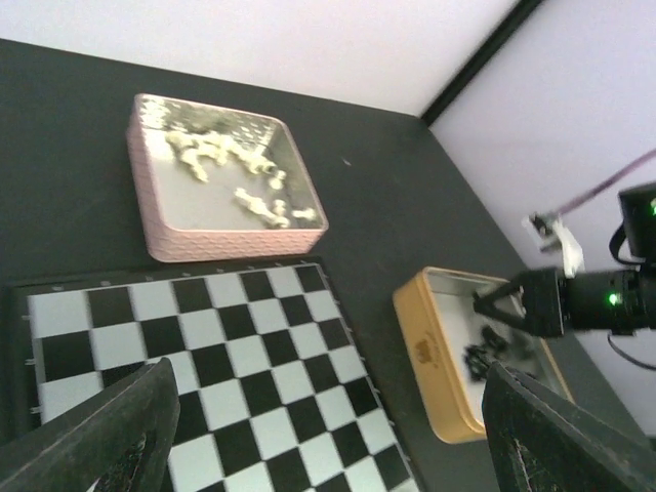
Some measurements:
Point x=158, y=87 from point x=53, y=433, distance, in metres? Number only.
0.531
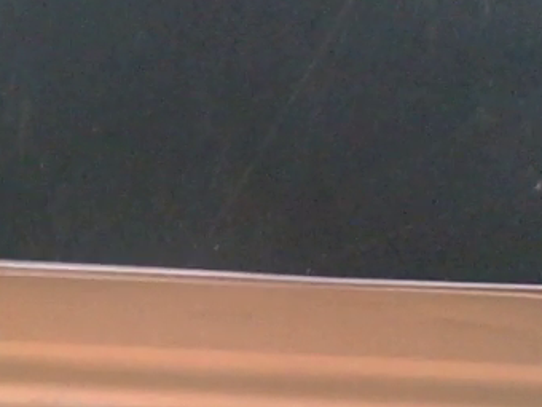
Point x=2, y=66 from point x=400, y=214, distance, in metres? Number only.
0.066
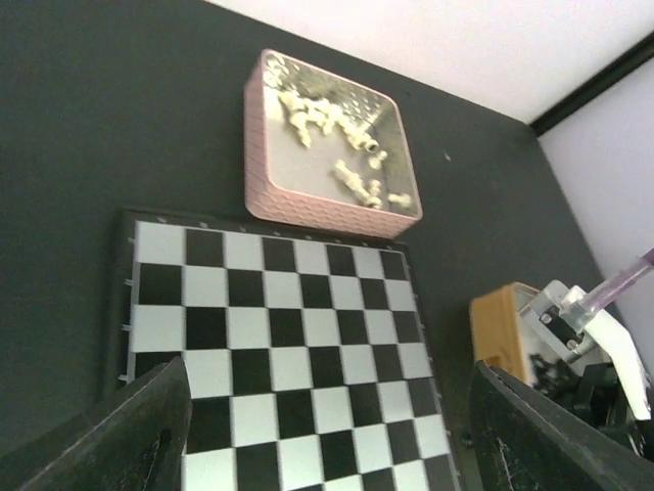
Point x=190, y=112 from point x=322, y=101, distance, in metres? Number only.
0.152
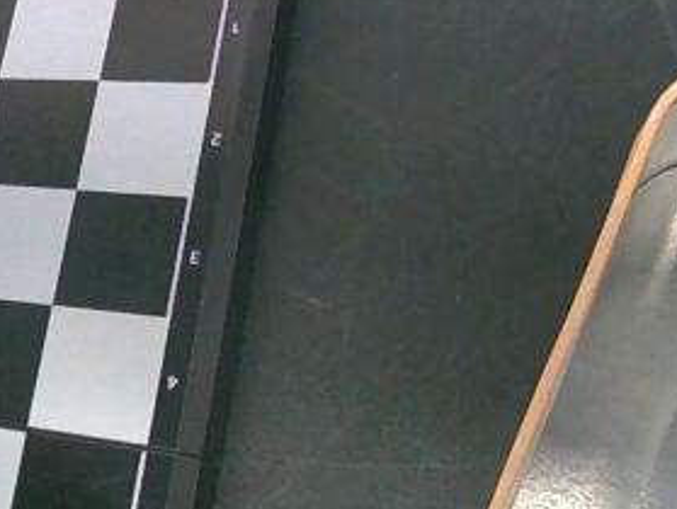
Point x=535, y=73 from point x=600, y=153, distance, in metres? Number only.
0.027
